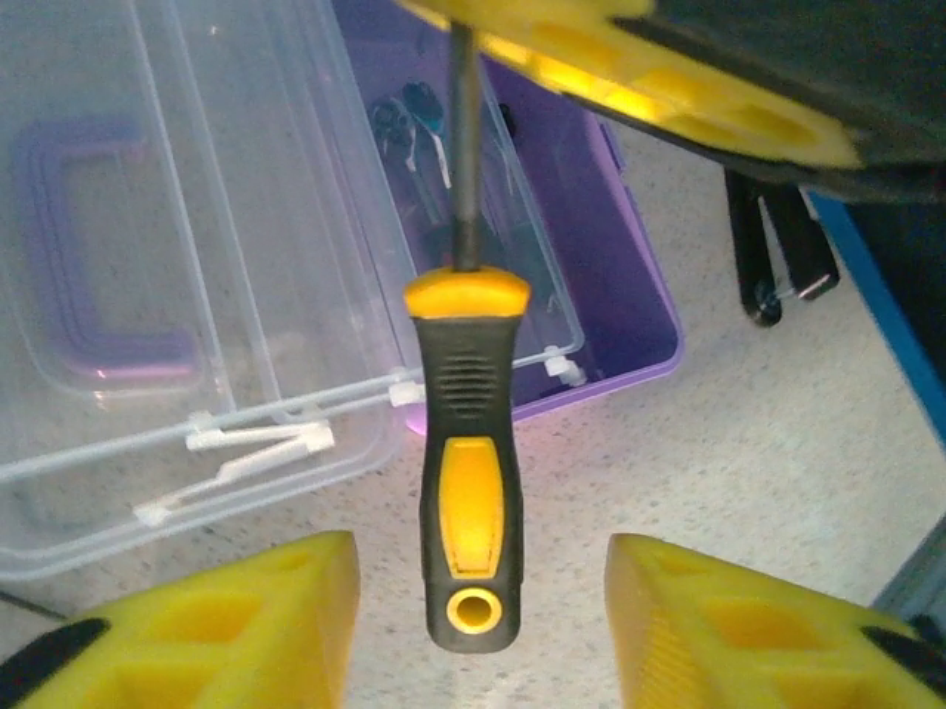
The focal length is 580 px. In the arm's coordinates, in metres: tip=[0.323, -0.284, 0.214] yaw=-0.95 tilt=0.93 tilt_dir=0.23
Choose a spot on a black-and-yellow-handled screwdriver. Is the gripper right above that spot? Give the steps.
Black-and-yellow-handled screwdriver: at (464, 306)
Spot straight below the gripper: (480, 564)
Offset right in the image ≈ -0.015 m
Offset up in the image ≈ 0.033 m
Image right, in the arm's axes = (cos(yaw), sin(yaw)) = (cos(-0.95), sin(-0.95)) = (0.582, -0.813)
Image up, in the arm's axes = (-sin(yaw), cos(yaw)) = (0.813, 0.582)
Move = offset right × image right + offset up × image up = -0.015 × (0.582, -0.813) + 0.033 × (0.813, 0.582) = (0.018, 0.031) m
Target = tip + move = (0.323, -0.284) + (0.018, 0.031) = (0.341, -0.253) m
Length of the move = √(0.018² + 0.031²) = 0.036 m
Lined up (within 0.02 m)? 0.036 ≥ 0.02, so no
